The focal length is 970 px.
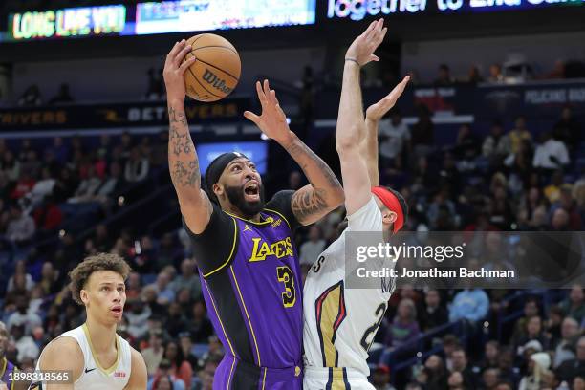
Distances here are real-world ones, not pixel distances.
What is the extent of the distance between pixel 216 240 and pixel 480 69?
47.3 ft

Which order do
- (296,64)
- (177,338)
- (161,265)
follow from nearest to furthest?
(177,338), (161,265), (296,64)

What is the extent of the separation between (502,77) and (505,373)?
811cm

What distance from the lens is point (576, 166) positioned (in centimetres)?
1475

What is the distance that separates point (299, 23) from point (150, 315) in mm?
5120

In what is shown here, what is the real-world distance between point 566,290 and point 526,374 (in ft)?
5.41

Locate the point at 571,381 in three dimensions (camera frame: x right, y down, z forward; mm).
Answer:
(2854, 1914, 9977)

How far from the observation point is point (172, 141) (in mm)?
4949

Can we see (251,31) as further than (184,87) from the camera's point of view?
Yes

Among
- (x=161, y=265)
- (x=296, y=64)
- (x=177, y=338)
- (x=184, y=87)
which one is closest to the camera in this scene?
(x=184, y=87)

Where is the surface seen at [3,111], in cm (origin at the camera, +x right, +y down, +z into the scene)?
(-634, -183, 2134)

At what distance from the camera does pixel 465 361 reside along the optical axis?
10555 millimetres

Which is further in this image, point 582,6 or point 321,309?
point 582,6

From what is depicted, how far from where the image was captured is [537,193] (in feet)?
43.5

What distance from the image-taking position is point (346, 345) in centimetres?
504

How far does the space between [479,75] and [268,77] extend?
14.0ft

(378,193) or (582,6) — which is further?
(582,6)

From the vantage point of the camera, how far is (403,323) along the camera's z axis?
11586 mm

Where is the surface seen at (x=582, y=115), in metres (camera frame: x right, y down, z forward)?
(4.72, -1.30, 15.86)

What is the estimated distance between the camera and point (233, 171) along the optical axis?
5254mm

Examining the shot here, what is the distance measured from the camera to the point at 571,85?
1616cm

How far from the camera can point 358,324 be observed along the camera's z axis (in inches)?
199

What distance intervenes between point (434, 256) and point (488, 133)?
5.58 m
